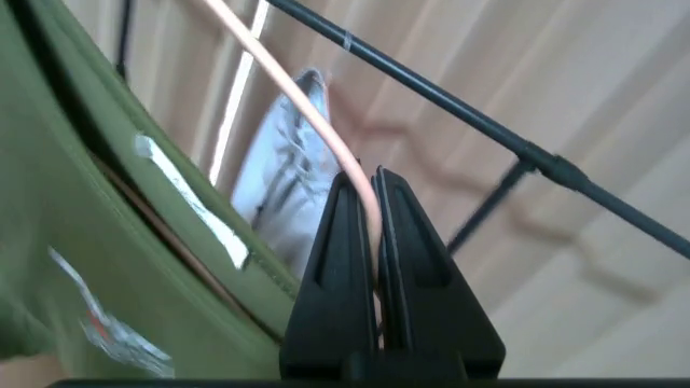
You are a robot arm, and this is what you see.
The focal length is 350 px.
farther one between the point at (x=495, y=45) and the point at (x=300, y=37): The point at (x=300, y=37)
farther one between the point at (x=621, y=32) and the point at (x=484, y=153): The point at (x=484, y=153)
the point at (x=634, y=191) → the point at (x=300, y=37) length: 65.0cm
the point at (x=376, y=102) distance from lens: 66.2cm
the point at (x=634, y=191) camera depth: 59.0cm
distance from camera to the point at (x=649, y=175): 57.1cm
